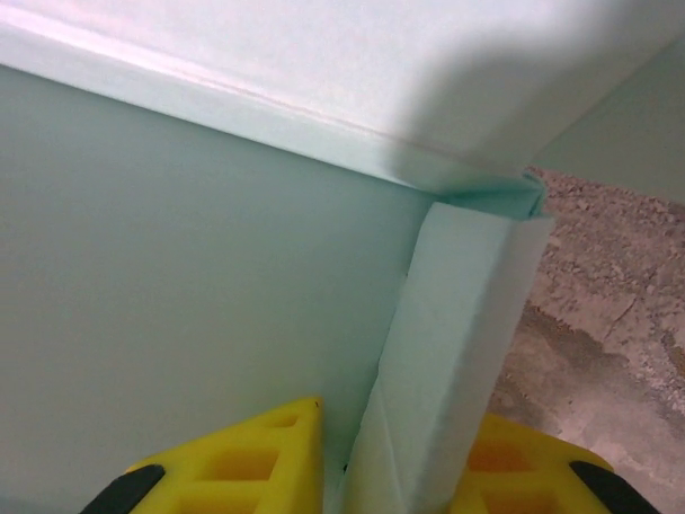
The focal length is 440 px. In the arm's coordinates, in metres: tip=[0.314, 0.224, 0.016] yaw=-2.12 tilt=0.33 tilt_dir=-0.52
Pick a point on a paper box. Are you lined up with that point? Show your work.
Paper box: pixel (451, 364)
Going straight down, the gripper lands at: (367, 417)
Gap right in the image ≈ 0.010 m
Gap up in the image ≈ 0.025 m
Image right, in the arm's axes = (cos(yaw), sin(yaw)) = (cos(-2.12), sin(-2.12)) = (-0.522, -0.853)
Image up, in the arm's axes = (-sin(yaw), cos(yaw)) = (0.853, -0.522)
Move = gap right × image right + gap up × image up = 0.010 × (-0.522, -0.853) + 0.025 × (0.853, -0.522) = (0.016, -0.022) m
New position = tip + move = (0.314, 0.224) + (0.016, -0.022) = (0.330, 0.202) m
Distance to move = √(0.016² + (-0.022)²) = 0.027 m
Lined up (within 0.02 m)? 0.027 ≥ 0.02, so no
